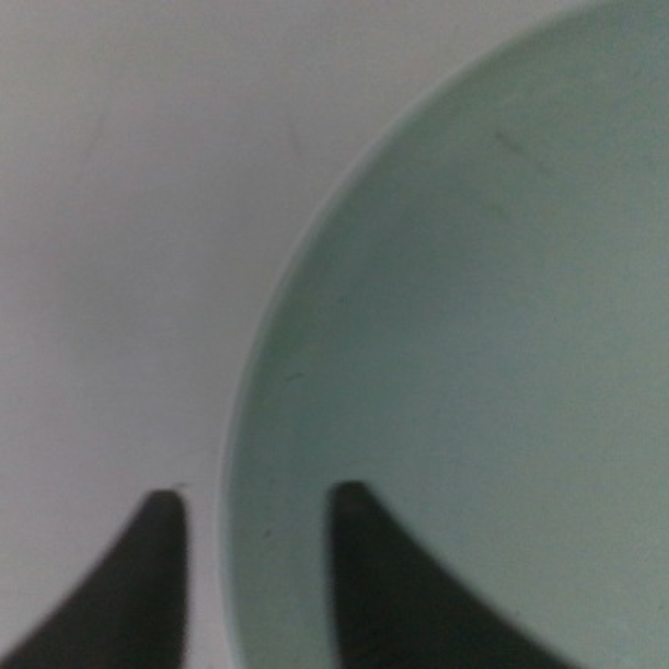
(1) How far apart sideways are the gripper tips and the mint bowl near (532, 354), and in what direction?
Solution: 5.5 cm to the right.
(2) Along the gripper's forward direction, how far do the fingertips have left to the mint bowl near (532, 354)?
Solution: 5.6 cm.
